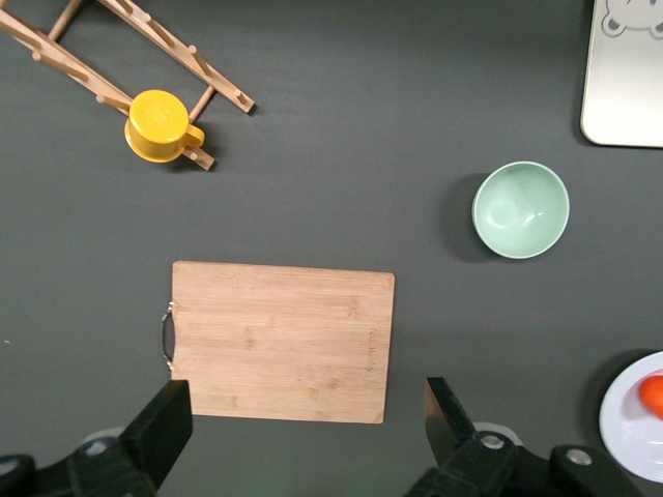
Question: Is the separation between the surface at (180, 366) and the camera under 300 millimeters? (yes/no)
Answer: no

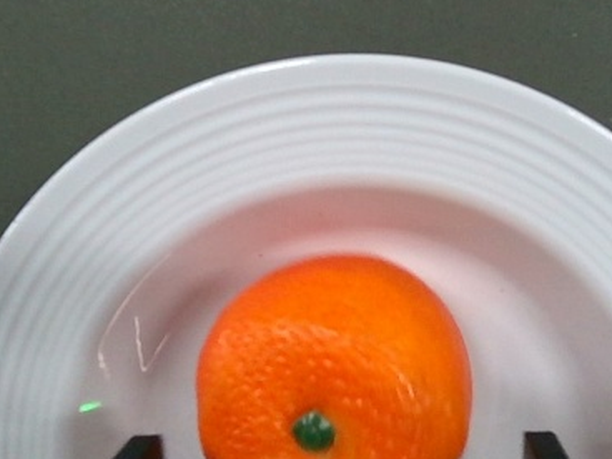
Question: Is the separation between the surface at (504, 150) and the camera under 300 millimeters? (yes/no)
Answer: yes

